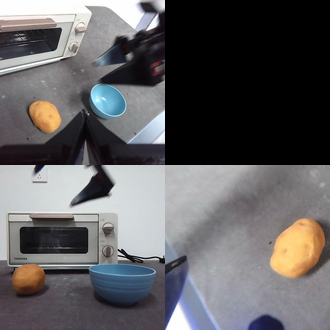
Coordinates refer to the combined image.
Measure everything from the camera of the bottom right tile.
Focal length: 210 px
How far in front of the tool tip does the orange-brown potato at (298, 247) sit along the approach axis, ignoring sideways offset? Give it in cm. Return JSON.
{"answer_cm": 13.8}
how far left-right is the orange-brown potato at (298, 247) relative to the hand
Give it in cm. Return JSON. Count right as positive.
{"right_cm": 4.9}
